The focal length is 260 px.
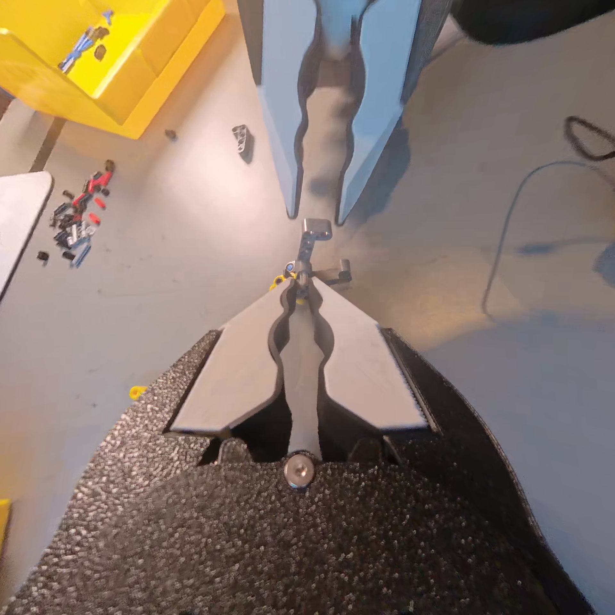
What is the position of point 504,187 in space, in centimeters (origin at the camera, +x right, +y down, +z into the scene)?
(11.8, -7.2, 15.5)

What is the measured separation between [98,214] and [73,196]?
56 millimetres

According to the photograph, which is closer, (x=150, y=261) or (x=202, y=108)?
(x=150, y=261)

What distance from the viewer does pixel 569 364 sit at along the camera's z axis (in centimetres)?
12.3

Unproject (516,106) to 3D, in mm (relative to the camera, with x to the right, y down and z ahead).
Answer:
(136, -130, 167)

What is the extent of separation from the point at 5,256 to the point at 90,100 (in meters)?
0.200

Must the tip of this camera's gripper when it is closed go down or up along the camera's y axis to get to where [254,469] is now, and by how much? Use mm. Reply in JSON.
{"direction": "down", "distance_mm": 47}

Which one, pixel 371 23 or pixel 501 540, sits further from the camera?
pixel 371 23

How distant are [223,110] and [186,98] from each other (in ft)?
0.205

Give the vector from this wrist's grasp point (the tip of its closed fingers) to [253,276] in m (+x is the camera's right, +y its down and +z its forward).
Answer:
(-0.040, -0.009, 0.038)

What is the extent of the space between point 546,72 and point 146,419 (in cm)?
28.5

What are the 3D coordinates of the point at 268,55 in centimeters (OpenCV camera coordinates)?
(-1.9, -12.0, 12.3)

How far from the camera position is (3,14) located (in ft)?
1.069

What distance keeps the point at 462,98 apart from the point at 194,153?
0.747 ft

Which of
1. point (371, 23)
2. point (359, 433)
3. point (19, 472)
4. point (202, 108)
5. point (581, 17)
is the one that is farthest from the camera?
point (202, 108)

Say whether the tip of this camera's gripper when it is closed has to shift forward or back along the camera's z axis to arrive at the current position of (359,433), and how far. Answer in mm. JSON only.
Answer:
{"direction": "back", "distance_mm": 85}

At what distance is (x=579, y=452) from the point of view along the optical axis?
114 mm

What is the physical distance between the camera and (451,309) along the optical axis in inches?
5.72

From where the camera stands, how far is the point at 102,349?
0.699 feet

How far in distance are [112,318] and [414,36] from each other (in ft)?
0.892

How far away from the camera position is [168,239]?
0.227 m

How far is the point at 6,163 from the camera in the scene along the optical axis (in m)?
0.360

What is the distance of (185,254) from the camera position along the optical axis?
21.6cm

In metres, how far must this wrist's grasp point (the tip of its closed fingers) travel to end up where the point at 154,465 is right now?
0.113

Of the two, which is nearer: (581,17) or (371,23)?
(371,23)

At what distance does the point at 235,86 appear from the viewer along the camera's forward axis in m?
0.259

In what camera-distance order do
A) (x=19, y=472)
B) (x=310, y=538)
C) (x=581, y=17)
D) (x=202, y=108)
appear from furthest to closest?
(x=202, y=108) → (x=19, y=472) → (x=581, y=17) → (x=310, y=538)
